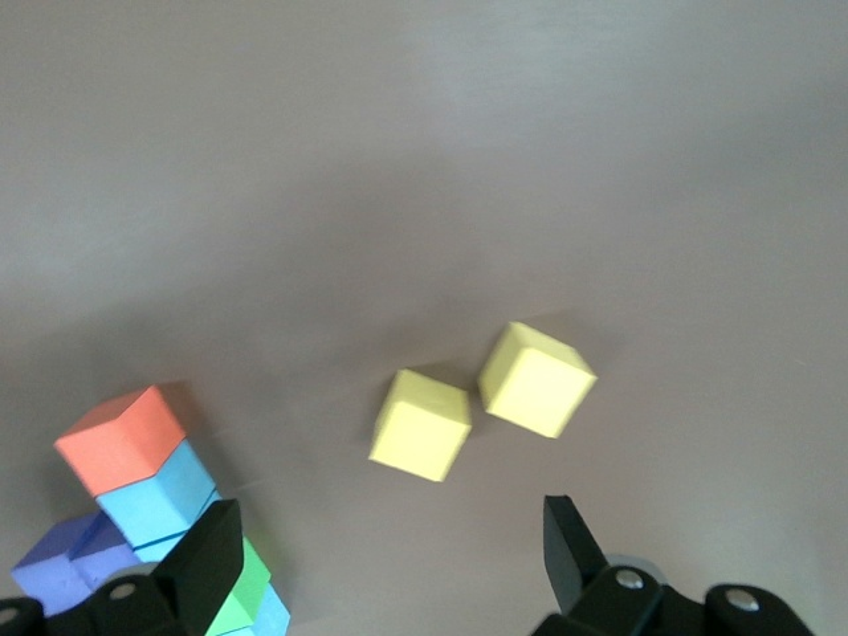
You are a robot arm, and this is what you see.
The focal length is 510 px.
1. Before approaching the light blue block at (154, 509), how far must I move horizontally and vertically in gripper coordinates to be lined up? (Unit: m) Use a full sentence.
In the tool frame, pointing the fingers straight at the light blue block at (154, 509) calls for a shift of 0.228m left and 0.140m down.
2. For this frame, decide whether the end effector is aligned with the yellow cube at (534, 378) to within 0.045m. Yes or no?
No
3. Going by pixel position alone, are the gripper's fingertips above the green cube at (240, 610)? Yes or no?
Yes.
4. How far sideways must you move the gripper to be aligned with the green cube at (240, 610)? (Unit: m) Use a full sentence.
The lateral offset of the green cube at (240, 610) from the gripper fingertips is 0.167m left.
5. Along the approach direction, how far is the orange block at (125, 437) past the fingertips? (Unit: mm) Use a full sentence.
The fingertips would draw even with the orange block at (125, 437) after a forward move of 258mm.
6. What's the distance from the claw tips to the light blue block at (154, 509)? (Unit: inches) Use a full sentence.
The light blue block at (154, 509) is located 15.1in from the end effector's fingertips.
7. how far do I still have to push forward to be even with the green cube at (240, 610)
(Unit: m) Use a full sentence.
The forward distance from the fingertips along the gripper's axis to the green cube at (240, 610) is 0.302m.
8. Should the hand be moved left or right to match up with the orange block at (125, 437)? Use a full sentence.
To reach the orange block at (125, 437), the hand has to go left.
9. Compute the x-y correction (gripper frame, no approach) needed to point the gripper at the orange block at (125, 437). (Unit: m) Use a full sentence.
Aligning the claw with the orange block at (125, 437) in the tool frame takes 0.240m left and 0.069m down.
